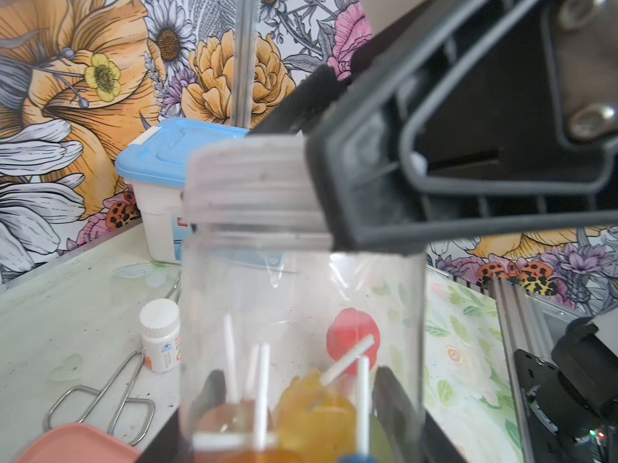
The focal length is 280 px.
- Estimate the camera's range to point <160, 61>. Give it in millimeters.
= 535
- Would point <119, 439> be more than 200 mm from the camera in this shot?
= yes
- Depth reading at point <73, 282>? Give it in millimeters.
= 438
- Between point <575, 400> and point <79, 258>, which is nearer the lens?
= point <575, 400>
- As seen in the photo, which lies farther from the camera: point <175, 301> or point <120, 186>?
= point <120, 186>
